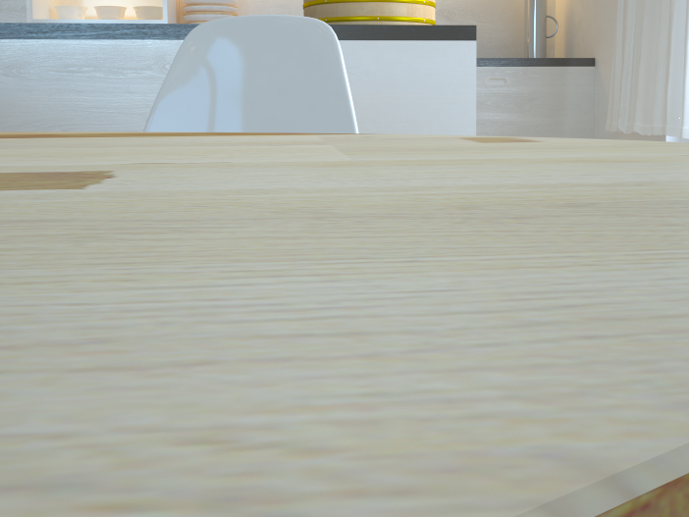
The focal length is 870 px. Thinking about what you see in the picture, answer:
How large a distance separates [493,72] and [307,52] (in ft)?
9.17

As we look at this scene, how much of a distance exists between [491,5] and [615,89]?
1.18m

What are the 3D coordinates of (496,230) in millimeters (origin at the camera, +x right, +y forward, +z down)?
(41, 233, -8)

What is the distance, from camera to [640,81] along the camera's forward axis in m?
3.23

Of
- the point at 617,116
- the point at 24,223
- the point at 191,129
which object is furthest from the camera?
the point at 617,116

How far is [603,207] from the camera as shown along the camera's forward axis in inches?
11.0

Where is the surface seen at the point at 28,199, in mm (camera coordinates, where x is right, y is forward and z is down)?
(-114, 318, -21)

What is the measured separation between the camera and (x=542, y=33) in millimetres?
4339

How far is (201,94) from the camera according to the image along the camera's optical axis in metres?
1.42

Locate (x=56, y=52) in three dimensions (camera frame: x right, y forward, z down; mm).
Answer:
(-703, 2109, -502)

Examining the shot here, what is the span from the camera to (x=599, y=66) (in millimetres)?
3996

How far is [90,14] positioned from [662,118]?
9.30 feet

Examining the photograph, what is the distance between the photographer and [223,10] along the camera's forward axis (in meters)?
4.17

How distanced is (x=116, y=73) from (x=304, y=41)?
2.97 ft

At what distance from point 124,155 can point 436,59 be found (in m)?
1.73

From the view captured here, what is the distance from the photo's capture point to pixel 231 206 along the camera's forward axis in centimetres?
29

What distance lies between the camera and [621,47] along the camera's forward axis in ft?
11.7

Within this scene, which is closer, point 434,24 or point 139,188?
point 139,188

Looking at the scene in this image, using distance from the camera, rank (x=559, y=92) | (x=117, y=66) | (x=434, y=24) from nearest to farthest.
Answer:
(x=117, y=66) → (x=434, y=24) → (x=559, y=92)

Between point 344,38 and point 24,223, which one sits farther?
point 344,38

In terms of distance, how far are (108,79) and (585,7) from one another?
2778 millimetres

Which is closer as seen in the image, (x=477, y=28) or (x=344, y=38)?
(x=344, y=38)

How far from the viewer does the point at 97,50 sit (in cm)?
212
